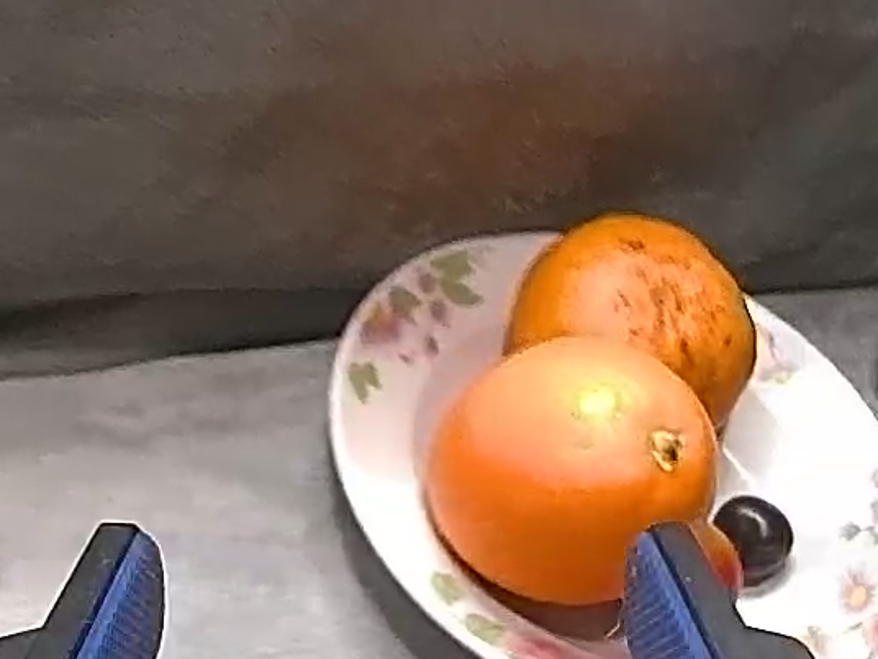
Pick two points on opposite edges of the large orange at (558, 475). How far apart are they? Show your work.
True size ~ 6.5 cm
Opposite edges: (466, 563), (670, 371)
Size in the image = sqrt((670 - 466)**2 + (563 - 371)**2) = 280 px
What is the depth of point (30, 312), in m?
0.274
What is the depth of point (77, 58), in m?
0.217
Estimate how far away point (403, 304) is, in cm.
29.7
